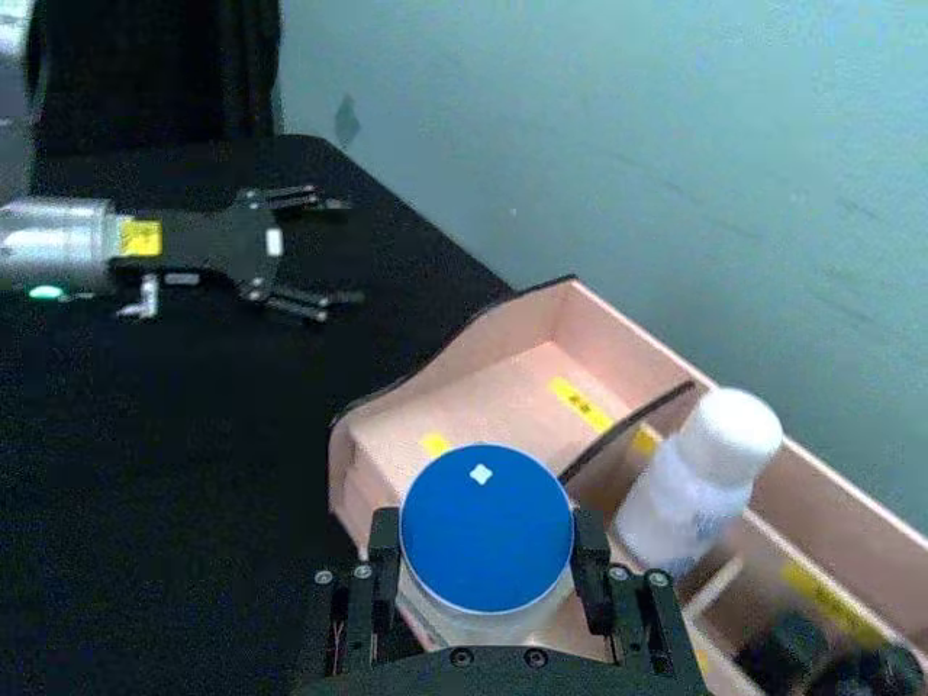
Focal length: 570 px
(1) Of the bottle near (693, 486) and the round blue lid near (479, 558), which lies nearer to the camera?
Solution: the round blue lid
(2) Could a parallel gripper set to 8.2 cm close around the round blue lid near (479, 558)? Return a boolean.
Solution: true
